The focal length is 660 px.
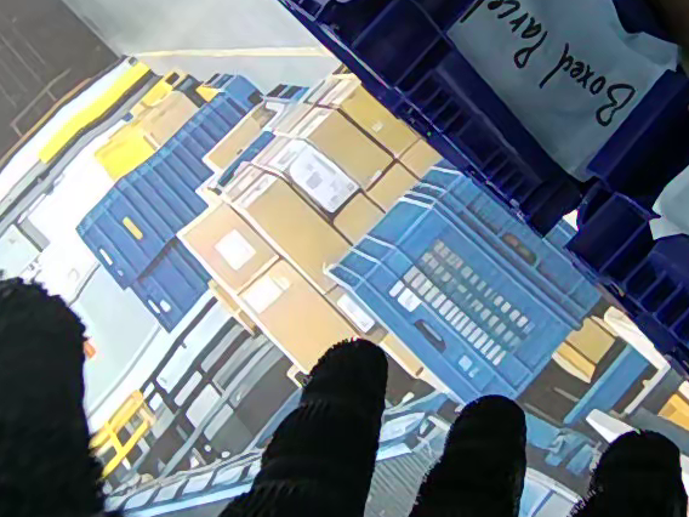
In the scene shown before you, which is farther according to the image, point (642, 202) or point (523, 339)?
point (523, 339)

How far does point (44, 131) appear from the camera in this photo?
0.758m

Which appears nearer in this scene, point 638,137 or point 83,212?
point 638,137

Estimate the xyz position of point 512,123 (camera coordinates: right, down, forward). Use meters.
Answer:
(0.094, -0.076, 0.357)

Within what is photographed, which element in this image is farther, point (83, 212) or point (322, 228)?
point (83, 212)

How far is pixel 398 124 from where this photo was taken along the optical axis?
63.2 centimetres

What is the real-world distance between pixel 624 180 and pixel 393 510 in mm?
334

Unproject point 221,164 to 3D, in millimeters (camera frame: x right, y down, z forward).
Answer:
(-118, -94, 676)

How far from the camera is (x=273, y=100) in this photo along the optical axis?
0.678 m

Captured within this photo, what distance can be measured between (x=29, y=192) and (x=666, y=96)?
651 mm

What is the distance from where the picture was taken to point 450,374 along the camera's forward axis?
549 millimetres

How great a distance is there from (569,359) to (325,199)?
264mm

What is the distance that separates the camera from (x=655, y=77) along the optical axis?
0.366 meters

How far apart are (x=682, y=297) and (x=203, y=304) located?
1.497 ft

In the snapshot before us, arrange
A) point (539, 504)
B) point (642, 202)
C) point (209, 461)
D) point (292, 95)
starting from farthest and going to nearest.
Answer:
point (292, 95) > point (209, 461) > point (539, 504) > point (642, 202)

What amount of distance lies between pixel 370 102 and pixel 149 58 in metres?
0.262

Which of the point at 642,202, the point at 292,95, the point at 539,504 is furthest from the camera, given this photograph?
the point at 292,95

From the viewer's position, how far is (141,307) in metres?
0.658

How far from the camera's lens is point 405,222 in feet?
1.960

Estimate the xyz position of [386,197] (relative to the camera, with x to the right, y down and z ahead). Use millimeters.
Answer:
(40, -58, 615)

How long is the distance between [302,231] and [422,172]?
0.124 metres

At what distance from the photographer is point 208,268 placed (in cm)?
64.4

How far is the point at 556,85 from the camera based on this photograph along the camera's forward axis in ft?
1.214
